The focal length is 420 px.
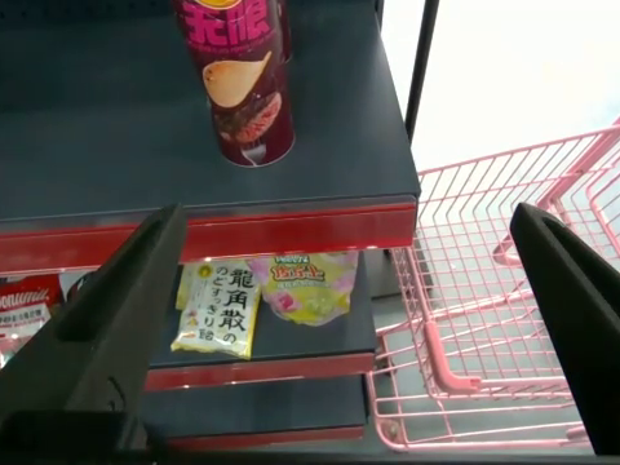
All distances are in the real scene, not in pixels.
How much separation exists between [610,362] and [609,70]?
7.884 feet

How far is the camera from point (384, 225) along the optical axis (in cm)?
33.2

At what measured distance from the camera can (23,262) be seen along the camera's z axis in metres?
0.341

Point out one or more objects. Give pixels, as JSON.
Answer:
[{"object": "cart", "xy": [424, 339]}]

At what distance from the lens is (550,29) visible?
82.65 inches

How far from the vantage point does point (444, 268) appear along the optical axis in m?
1.265

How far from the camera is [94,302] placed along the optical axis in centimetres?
8.5

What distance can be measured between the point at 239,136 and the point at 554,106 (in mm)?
1942

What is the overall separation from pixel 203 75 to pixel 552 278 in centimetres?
24.5

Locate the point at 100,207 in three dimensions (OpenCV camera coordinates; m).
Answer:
(-0.167, -0.020, 0.337)

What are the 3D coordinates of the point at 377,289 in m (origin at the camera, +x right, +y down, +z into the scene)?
(0.201, 0.172, 1.254)

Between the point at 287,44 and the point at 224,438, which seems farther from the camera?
the point at 224,438

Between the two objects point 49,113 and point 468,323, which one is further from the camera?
point 468,323

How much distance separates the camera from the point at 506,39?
207.2cm

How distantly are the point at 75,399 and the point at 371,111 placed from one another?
13.95 inches

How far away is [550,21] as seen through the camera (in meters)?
2.129

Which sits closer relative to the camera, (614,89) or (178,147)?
(178,147)

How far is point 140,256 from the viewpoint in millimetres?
97
